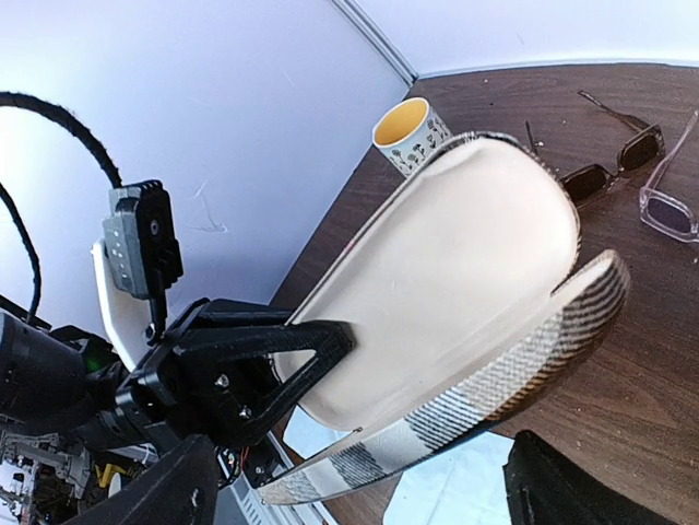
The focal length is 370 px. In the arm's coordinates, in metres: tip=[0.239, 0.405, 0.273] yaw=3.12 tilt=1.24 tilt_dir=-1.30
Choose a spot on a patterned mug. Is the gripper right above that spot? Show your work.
Patterned mug: at (416, 133)
Spot straight below the gripper: (360, 458)
Offset right in the image ≈ -0.017 m (measured parallel to the ground, though from here the point appears right of the landing spot)
Offset up in the image ≈ 0.368 m
Image right, in the arm's axes = (cos(yaw), sin(yaw)) = (cos(3.12), sin(3.12)) = (-1.000, 0.022)
Image up, in the arm's axes = (-sin(yaw), cos(yaw)) = (-0.022, -1.000)
Move = offset right × image right + offset up × image up = -0.017 × (-1.000, 0.022) + 0.368 × (-0.022, -1.000) = (0.009, -0.368) m
New position = tip + move = (0.239, 0.405) + (0.009, -0.368) = (0.248, 0.037) m
Length of the move = √(0.009² + (-0.368)²) = 0.368 m
Lined up (within 0.02 m)? 0.368 ≥ 0.02, so no
